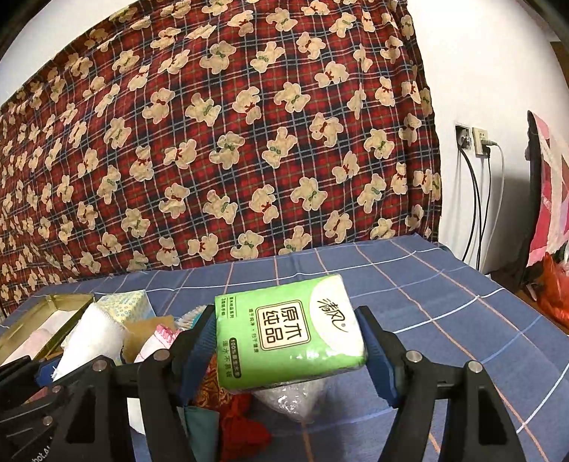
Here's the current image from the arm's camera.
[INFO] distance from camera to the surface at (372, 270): 37.4 cm.
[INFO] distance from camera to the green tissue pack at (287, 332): 9.2 cm.
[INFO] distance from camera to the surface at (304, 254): 47.5 cm.
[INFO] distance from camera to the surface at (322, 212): 48.3 cm.
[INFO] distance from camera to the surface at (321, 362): 8.3 cm.
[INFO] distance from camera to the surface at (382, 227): 50.7 cm.
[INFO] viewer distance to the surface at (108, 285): 41.0 cm.
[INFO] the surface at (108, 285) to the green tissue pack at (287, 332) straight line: 52.7 cm.
